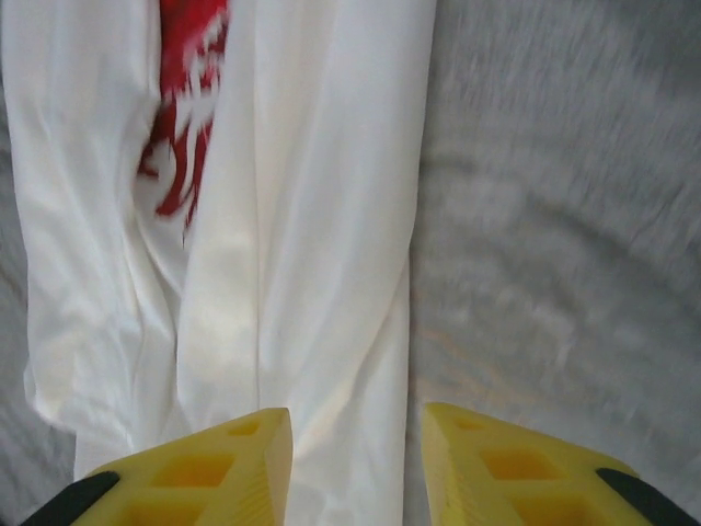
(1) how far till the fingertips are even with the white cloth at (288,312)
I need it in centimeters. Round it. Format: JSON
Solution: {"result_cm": 8}
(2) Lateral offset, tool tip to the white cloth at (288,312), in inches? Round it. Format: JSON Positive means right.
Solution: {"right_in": -1}
